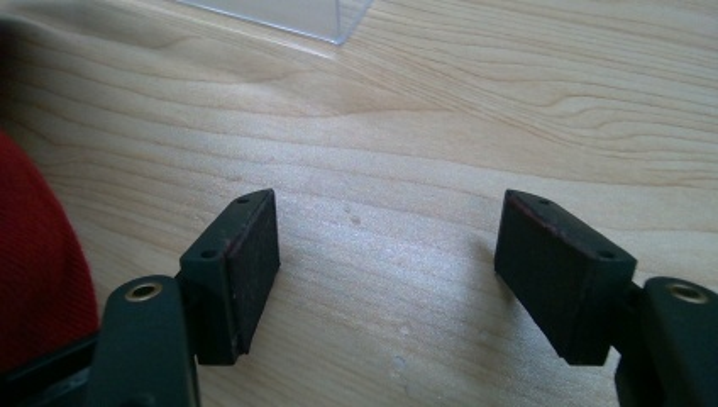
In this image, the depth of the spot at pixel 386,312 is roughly 0.10 m.
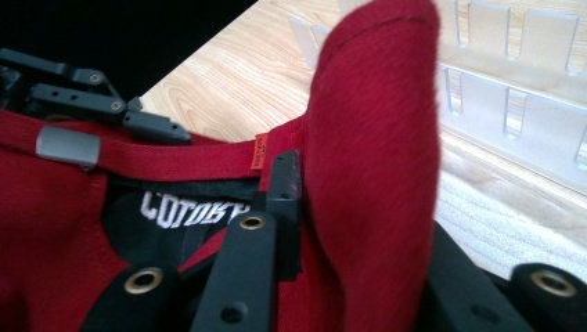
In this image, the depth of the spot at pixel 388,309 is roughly 0.06 m.
